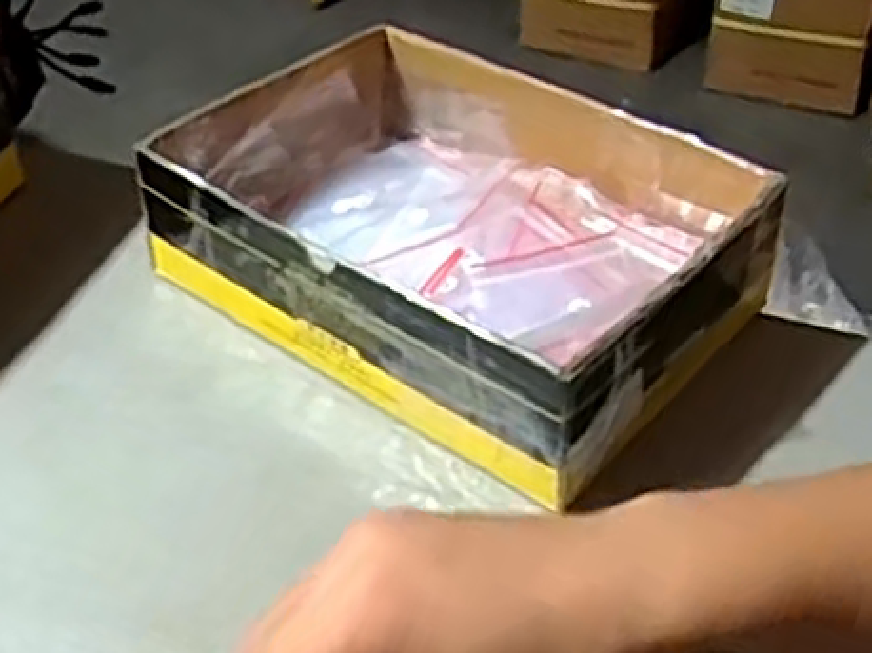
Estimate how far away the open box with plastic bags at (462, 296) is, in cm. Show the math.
Edges: (175, 119), (663, 410)
Actual size: about 26.9 cm
Size in the image = sqrt((663 - 175)^2 + (410 - 119)^2) = 568 px
Focal length: about 1230 px
Distance = focal length * actual size / size in the image = 1230 * 26.9 / 568 = 58.3 cm
